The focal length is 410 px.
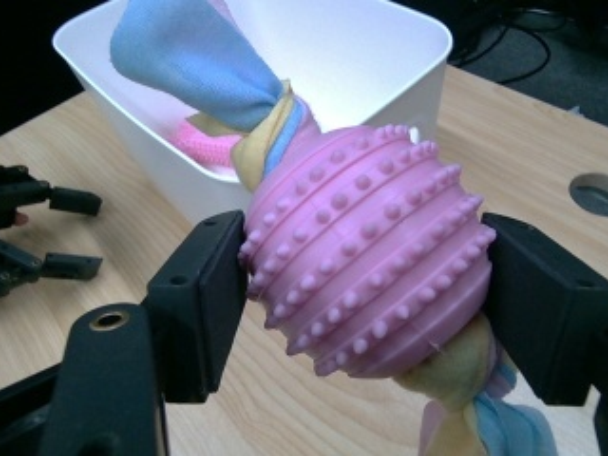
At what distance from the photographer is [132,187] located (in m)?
0.424

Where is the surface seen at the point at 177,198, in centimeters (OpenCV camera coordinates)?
(-9.7, -2.3, 32.6)

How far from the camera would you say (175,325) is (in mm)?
73

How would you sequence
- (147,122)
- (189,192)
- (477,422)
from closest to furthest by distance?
(477,422) → (189,192) → (147,122)

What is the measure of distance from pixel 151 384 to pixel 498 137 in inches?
16.20

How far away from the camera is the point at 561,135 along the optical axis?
0.380 metres

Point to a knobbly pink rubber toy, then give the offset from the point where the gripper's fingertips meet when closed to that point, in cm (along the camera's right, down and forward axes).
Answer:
(363, 249), offset (-0.4, -0.2, -3.5)

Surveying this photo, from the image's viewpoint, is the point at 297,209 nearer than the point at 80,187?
Yes

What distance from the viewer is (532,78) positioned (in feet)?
4.731

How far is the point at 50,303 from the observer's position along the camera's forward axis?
0.353 m

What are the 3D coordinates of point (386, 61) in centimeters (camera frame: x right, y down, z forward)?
(6.2, -12.5, 30.5)

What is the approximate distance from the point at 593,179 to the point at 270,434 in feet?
1.121

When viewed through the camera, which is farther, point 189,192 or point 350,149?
point 189,192

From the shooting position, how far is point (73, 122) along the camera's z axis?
0.509 meters

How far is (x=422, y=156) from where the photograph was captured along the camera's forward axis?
0.276 feet

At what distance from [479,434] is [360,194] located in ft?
0.202

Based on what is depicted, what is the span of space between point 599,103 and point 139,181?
59.30 inches

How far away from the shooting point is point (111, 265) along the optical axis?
368 millimetres
